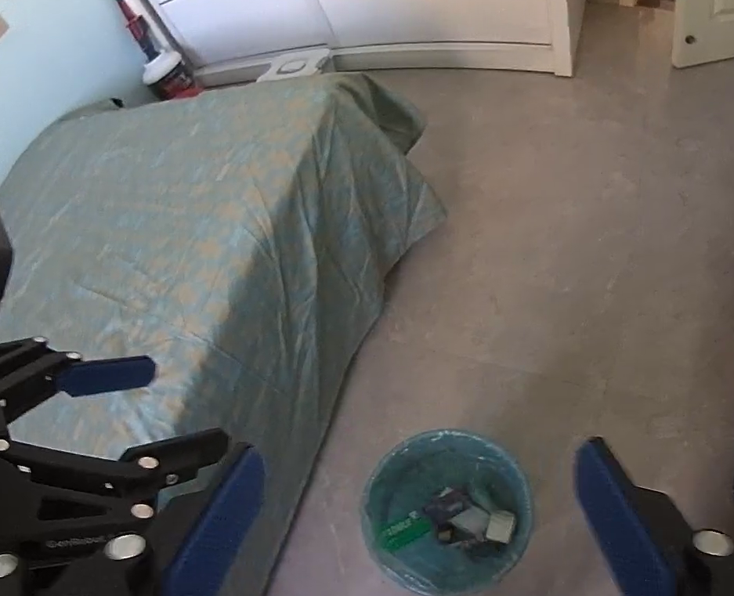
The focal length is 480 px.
Q: I want the one farther from the camera, point (49, 561) or point (506, 236).
1: point (49, 561)
2: point (506, 236)
A: 2
Q: Tell me how far into the scene point (427, 1) sits, measured from the camera.
1: 2088 millimeters
2: 1292 millimeters
A: 2
Q: Estimate the camera's range to point (128, 209).
1: 3529 millimeters
2: 1773 millimeters
3: 7024 millimeters
4: 891 millimeters
A: 4
Q: Give me the range from the camera to point (57, 434).
1: 680 millimeters
2: 322 millimeters
A: 1
